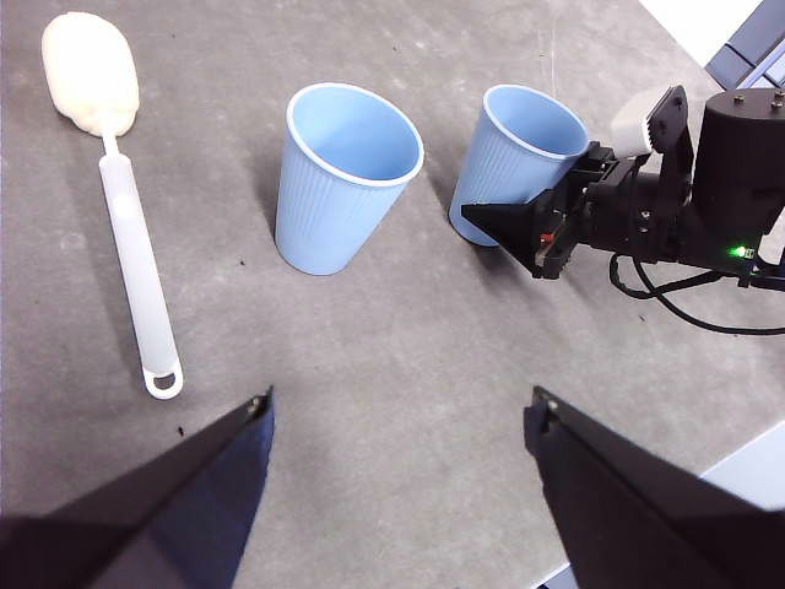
**Does the brush lie left or right of the jaws?**
left

**In gripper-forward terms, how far away is the brush from the tips, in meters?**
~0.209 meters

